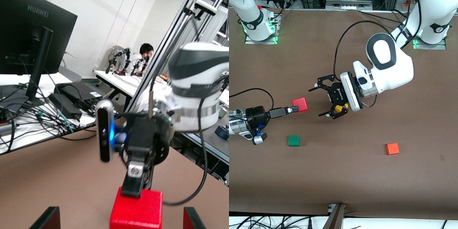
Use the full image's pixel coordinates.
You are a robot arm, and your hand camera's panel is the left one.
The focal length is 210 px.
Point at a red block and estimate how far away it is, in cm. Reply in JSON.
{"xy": [136, 221], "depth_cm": 27.2}
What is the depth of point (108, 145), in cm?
38.7
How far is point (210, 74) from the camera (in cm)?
40.7
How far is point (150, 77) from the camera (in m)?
1.300
